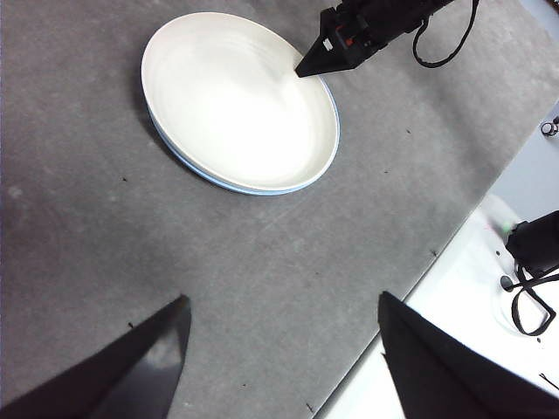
Query: How far from the camera would you say the white plate is? Round it.
Result: about 16 in
Query: What would you say the width of the white plate is? Round it.
Result: about 8 in
